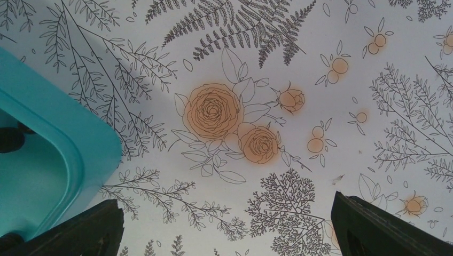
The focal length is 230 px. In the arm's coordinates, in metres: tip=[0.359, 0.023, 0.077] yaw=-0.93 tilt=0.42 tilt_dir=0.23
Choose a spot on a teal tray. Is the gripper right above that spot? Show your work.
Teal tray: at (55, 172)
Where the gripper would land: (216, 172)
Gap right in the image ≈ -0.105 m
Gap up in the image ≈ 0.005 m
Image right, in the arm's axes = (cos(yaw), sin(yaw)) = (cos(-0.93), sin(-0.93)) = (0.598, -0.802)
Image up, in the arm's axes = (-sin(yaw), cos(yaw)) = (0.802, 0.598)
Move = gap right × image right + gap up × image up = -0.105 × (0.598, -0.802) + 0.005 × (0.802, 0.598) = (-0.059, 0.087) m
Goal = tip + move = (0.359, 0.023) + (-0.059, 0.087) = (0.300, 0.110) m
Length of the move = √((-0.059)² + 0.087²) = 0.105 m
Lined up (within 0.02 m)? 0.105 ≥ 0.02, so no
